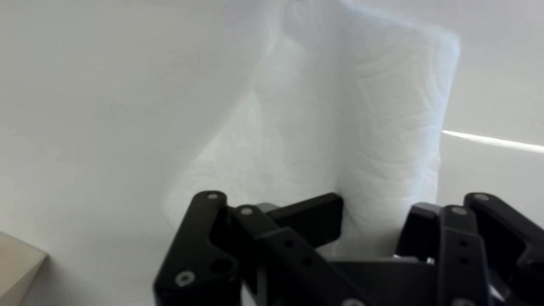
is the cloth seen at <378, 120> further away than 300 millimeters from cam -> no
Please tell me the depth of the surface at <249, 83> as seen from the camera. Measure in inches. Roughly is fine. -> 8 inches from the camera.
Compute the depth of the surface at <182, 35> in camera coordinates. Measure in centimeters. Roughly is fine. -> 19 centimeters, roughly.
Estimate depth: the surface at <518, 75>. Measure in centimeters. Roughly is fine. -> 21 centimeters.
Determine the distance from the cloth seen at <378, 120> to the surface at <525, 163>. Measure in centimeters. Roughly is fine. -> Close to 17 centimeters.
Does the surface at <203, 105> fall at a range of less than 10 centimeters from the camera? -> no
